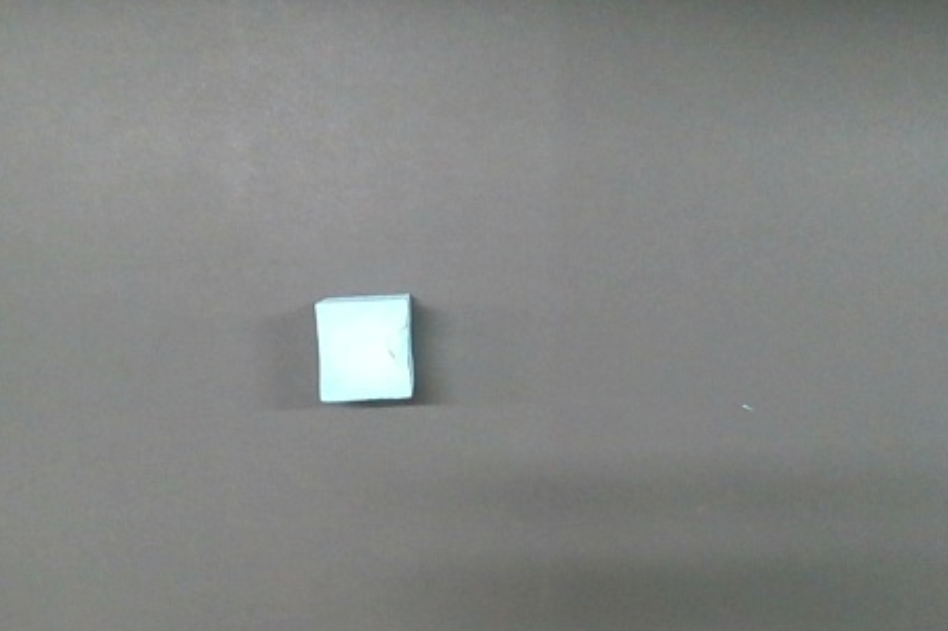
Q: Tell me how wide the blue block at pixel (364, 334) is. Report lengths in inches. Tell me briefly.
A: The real width of the blue block at pixel (364, 334) is roughly 2.2 inches.
Q: What distance is the blue block at pixel (364, 334) from the camera at? Report lengths in inches. Tell me briefly.
A: The distance between the lens and the blue block at pixel (364, 334) is 20.0 inches.
